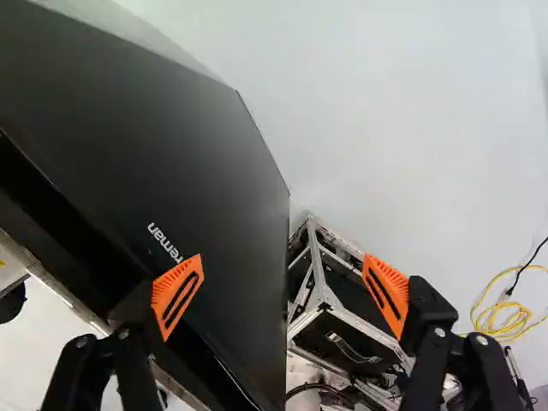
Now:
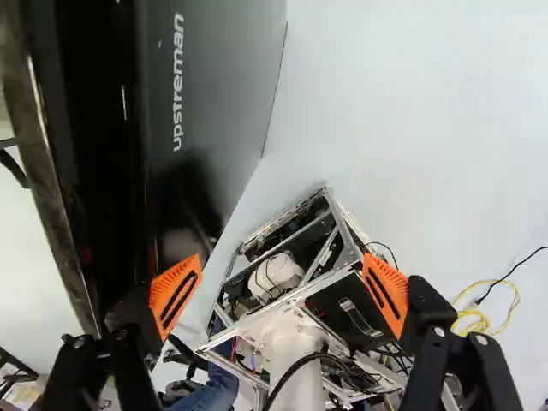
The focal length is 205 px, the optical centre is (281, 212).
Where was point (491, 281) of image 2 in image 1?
[517, 268]
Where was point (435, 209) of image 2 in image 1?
[427, 211]
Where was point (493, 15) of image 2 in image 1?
[426, 24]
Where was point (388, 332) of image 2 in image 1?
[385, 356]
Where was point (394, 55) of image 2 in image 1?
[339, 90]
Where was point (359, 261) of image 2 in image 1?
[323, 301]
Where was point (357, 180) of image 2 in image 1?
[340, 202]
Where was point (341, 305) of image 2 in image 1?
[328, 338]
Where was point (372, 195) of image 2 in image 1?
[358, 213]
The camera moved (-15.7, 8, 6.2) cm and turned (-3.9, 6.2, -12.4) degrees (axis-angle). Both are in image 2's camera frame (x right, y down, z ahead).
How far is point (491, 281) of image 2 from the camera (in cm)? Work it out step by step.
Same point in image 1: (517, 268)
Lens distortion: too large to triangulate
Depth ≈ 114.8 cm
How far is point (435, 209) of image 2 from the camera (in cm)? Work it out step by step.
Same point in image 1: (427, 211)
Lens distortion: small
With the camera's turn undone = (427, 211) rotated by (3.9, -6.2, 12.4) degrees = (394, 225)
Parallax in x = 394 − 435 = -41 px
Pixels from centre = 394 − 281 = 113 px
Depth = (focal length × move right − pixels from centre × move ahead) ÷ parallax = (205 × (-15.7) − 113 × 6.2) ÷ (-41) = (-3218.5 − 700.6) ÷ (-41) = -3919.1 ÷ (-41) = 95.6 cm
